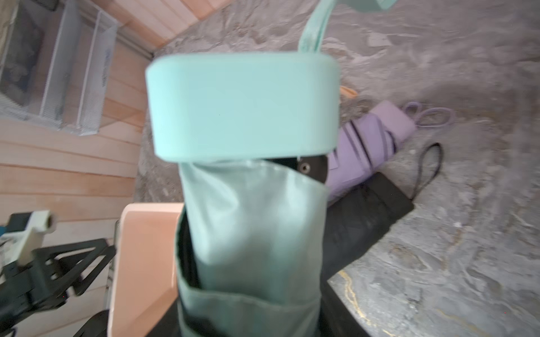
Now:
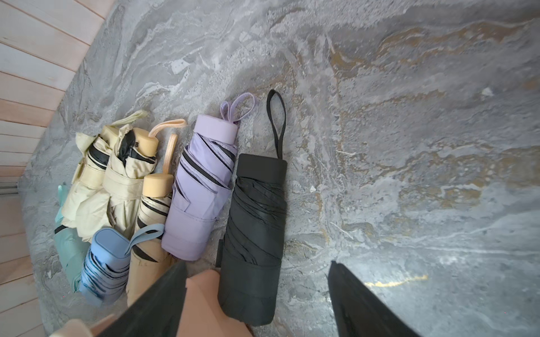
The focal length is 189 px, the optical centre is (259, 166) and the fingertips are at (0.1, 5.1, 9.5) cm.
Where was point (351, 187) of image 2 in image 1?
[503, 248]
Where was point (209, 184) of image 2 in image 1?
[365, 163]
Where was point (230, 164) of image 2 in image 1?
[389, 158]
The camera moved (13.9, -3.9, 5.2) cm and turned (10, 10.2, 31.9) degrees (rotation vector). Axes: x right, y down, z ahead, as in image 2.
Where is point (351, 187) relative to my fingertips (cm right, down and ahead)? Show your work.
Same point in image 1: (503, 248)
Lens distortion: small
Corrected for the turn = (503, 248) rotated by (-10, -10.2, -31.9) degrees = (447, 153)
Shift in x = 447 - 351 = 96 px
Pixels from centre = 447 - 259 = 188 px
Depth = (focal length · move right - pixels from centre · move ahead) / shift = (189 · 13.9 - 188 · 5.2) / 96 = (2627.1 - 977.6) / 96 = 1649.5 / 96 = 17.2 cm
Right of the camera ≈ 8.5 cm
Down from the camera ≈ 1.8 cm
Offset = (right, down, depth) - fingertips = (8.5, 1.8, 17.2) - (0.1, 5.1, 9.5) = (8.4, -3.3, 7.7) cm
Between the fingers? no
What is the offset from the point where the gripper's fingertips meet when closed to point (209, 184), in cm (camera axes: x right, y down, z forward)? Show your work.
Same point in image 1: (365, 163)
Lens distortion: small
Corrected for the turn = (365, 163) rotated by (-10, -10.2, -31.9) degrees = (318, 151)
Shift in x = 318 - 209 = 109 px
Pixels from centre = 318 - 259 = 59 px
Depth = (focal length · move right - pixels from centre · move ahead) / shift = (189 · 13.9 - 59 · 5.2) / 109 = (2627.1 - 306.8) / 109 = 2320.3 / 109 = 21.3 cm
Right of the camera = (x - centre x) · depth / focal length = (209 - 259) · 21.3 / 189 = -5.6 cm
Down from the camera = (y - centre y) · depth / focal length = (184 - 166) · 21.3 / 189 = 2.0 cm
Offset = (right, down, depth) - fingertips = (-5.6, 2.0, 21.3) - (0.1, 5.1, 9.5) = (-5.7, -3.1, 11.8) cm
Between the fingers? no
